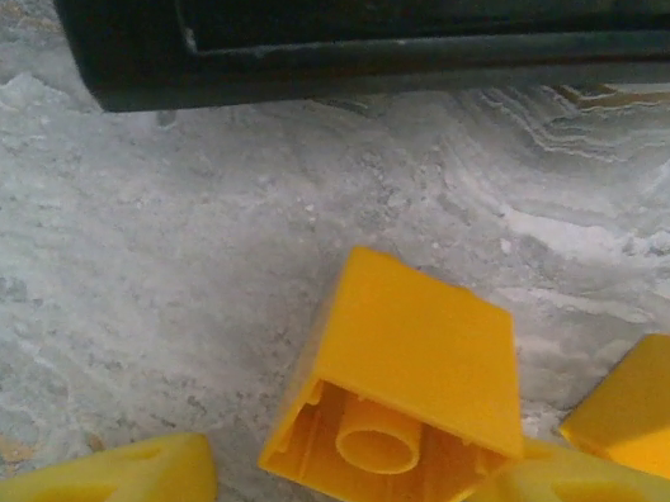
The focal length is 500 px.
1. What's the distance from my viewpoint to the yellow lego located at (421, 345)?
74mm
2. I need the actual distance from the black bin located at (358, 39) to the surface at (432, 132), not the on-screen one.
41mm
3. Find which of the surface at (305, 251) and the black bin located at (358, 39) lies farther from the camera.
the surface at (305, 251)
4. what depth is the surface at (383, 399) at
65mm
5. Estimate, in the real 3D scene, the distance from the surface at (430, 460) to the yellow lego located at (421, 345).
21mm
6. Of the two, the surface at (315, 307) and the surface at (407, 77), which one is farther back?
the surface at (315, 307)
